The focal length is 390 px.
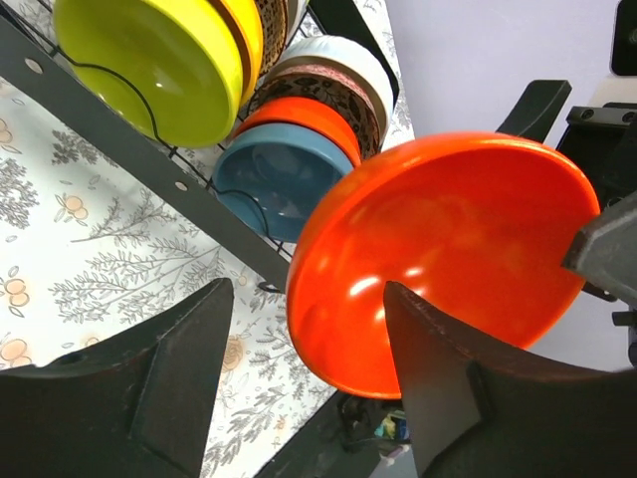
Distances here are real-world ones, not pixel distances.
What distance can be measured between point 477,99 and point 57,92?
22.24 inches

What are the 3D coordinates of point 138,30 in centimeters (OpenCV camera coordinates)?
(-10.0, -12.3, 22.3)

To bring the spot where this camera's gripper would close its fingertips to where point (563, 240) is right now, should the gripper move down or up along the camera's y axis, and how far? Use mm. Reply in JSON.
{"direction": "up", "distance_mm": 19}

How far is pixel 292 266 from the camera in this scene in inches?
4.75

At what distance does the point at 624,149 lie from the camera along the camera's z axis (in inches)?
7.39

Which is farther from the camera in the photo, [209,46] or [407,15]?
[407,15]

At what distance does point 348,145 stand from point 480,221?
154 millimetres

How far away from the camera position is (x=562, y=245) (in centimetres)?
13.9

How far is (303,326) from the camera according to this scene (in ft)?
0.451

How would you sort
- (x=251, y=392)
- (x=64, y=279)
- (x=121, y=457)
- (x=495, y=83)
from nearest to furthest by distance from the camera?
1. (x=121, y=457)
2. (x=64, y=279)
3. (x=251, y=392)
4. (x=495, y=83)

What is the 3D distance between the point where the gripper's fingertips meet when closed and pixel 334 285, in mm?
14

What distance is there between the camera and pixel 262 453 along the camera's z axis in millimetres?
357

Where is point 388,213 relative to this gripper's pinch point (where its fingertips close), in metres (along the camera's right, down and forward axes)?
(0.032, -0.029, 0.005)

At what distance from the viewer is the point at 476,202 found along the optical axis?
0.148 metres

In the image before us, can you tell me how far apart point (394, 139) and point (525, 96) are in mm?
370

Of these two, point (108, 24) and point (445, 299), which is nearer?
point (445, 299)

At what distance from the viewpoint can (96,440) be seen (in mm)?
61

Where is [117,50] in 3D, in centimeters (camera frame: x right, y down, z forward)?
(-12.0, -12.0, 24.1)

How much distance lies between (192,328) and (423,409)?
2.53 inches

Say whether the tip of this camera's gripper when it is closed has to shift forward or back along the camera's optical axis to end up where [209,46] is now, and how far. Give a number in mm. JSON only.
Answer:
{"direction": "forward", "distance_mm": 50}

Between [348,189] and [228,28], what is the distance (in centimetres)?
16.3

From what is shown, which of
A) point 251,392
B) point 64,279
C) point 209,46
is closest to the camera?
point 209,46

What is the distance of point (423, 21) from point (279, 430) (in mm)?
605

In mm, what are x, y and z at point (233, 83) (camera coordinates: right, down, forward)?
(-44, -90, 220)

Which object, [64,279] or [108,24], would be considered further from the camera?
[64,279]

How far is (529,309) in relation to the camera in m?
0.157

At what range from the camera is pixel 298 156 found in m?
0.309
